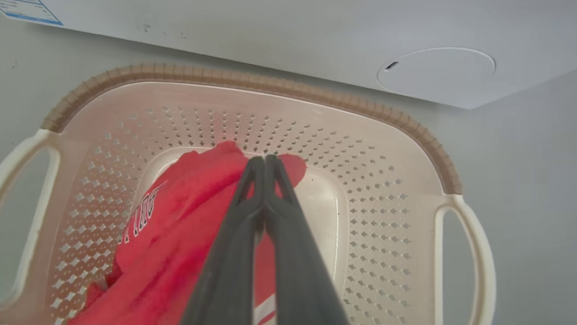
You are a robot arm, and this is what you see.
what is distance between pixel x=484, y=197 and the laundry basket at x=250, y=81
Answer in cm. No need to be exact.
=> 38 cm
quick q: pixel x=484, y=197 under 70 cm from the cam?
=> yes
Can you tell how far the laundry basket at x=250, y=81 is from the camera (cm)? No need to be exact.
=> 20 cm
